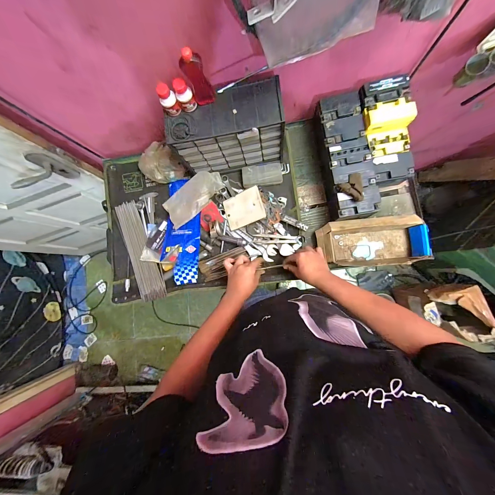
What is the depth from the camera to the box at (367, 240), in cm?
64.2
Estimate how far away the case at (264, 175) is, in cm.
71.1
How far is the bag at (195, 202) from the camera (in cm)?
70.1
